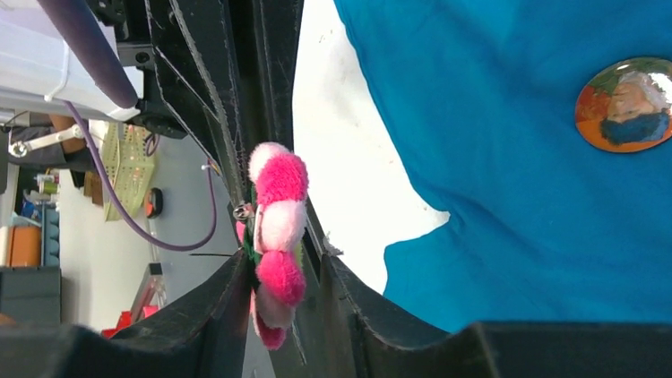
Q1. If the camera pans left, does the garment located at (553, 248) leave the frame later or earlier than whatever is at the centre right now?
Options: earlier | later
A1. earlier

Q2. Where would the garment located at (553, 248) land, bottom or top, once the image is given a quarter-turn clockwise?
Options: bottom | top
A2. bottom

